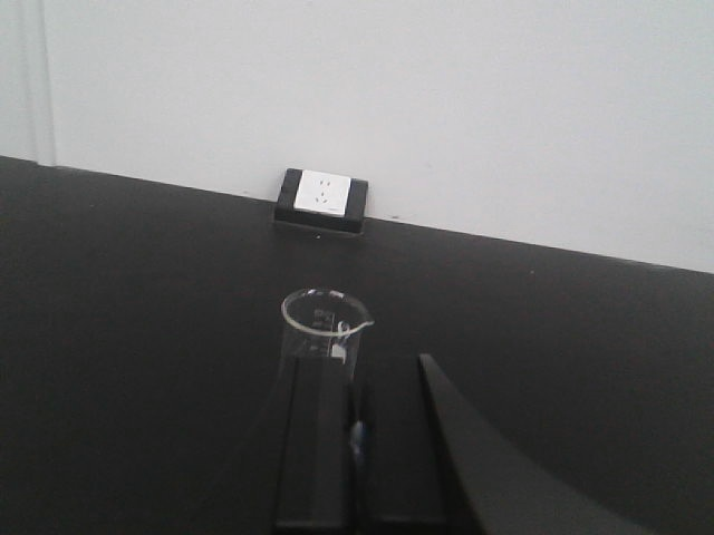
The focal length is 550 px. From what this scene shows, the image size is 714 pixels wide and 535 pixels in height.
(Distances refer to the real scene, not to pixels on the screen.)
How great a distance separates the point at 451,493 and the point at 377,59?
2.853 feet

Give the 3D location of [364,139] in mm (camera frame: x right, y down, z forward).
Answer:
(12, -190, 933)

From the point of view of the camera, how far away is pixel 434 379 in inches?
4.20

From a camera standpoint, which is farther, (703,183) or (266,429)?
(703,183)

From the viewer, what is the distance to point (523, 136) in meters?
0.908

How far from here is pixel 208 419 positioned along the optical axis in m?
0.474

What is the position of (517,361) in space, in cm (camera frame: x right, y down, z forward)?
(18.3, 12.6, 63.0)

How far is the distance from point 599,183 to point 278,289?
0.579m

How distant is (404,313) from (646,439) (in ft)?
0.948

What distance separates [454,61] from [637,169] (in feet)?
1.157

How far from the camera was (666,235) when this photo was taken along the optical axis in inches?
37.67

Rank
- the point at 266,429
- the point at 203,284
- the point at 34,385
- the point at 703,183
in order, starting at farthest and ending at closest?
the point at 703,183, the point at 203,284, the point at 34,385, the point at 266,429

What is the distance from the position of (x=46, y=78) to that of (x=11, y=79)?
0.212 ft

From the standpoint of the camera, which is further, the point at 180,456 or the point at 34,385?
the point at 34,385

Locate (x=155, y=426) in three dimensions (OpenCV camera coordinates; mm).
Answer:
(-167, 145, 459)

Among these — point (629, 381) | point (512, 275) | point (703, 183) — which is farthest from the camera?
point (703, 183)

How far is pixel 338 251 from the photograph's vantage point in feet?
2.742

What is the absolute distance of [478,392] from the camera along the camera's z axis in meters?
0.565

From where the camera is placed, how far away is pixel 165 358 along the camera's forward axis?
545mm

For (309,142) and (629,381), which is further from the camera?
(309,142)

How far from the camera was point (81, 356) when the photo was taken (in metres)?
0.530

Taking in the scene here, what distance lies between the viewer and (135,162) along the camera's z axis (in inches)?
38.81

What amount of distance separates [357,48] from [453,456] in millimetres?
867
